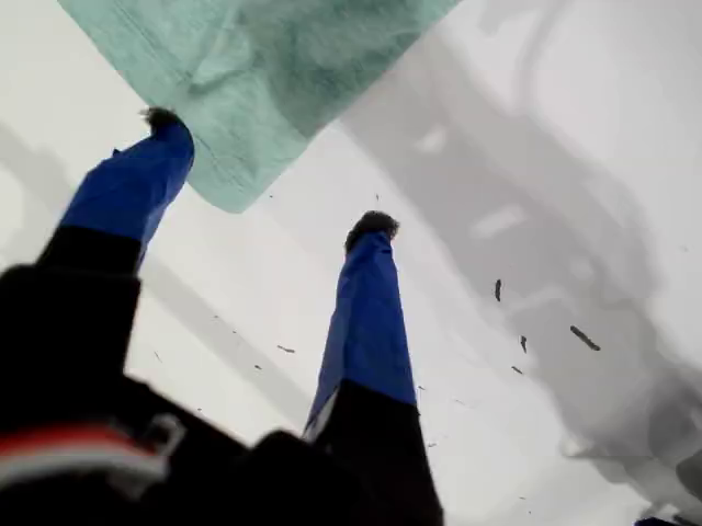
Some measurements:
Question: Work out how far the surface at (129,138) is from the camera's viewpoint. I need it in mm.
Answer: 245 millimeters.

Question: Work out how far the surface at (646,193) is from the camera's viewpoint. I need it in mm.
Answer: 174 millimeters.

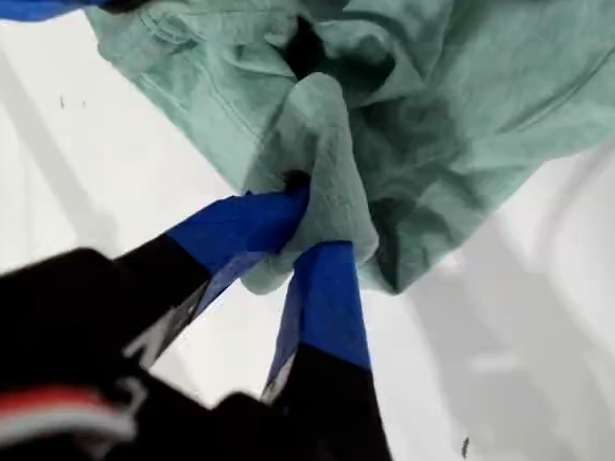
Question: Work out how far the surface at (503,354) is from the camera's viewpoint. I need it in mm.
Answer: 218 millimeters.

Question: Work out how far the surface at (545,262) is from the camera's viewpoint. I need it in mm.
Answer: 197 millimeters.

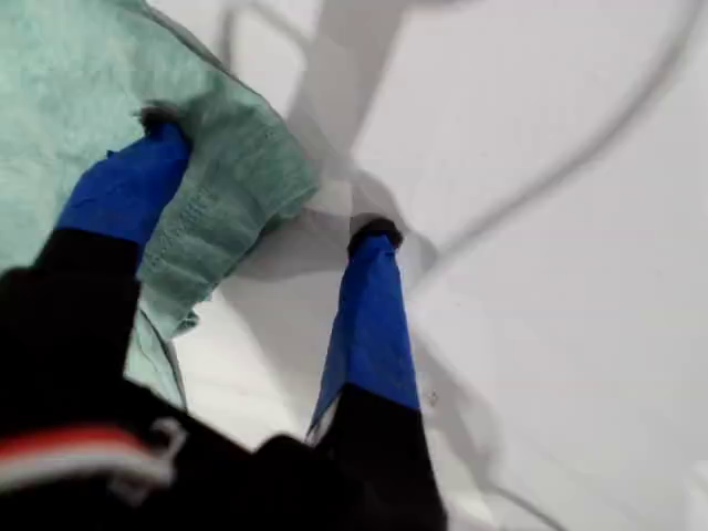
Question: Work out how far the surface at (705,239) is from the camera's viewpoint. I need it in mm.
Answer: 142 millimeters.

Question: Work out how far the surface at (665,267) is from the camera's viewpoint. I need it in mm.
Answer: 149 millimeters.

